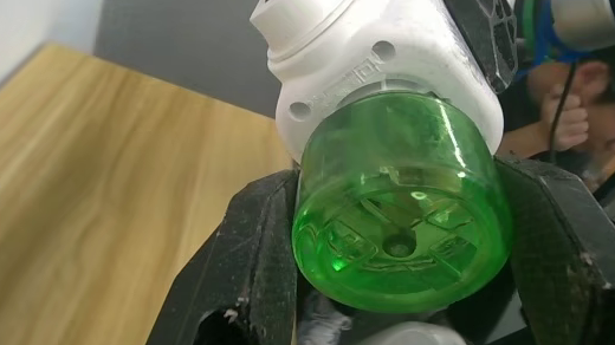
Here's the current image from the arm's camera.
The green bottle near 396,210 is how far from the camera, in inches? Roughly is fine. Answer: 3
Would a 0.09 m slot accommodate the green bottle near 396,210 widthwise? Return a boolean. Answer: True
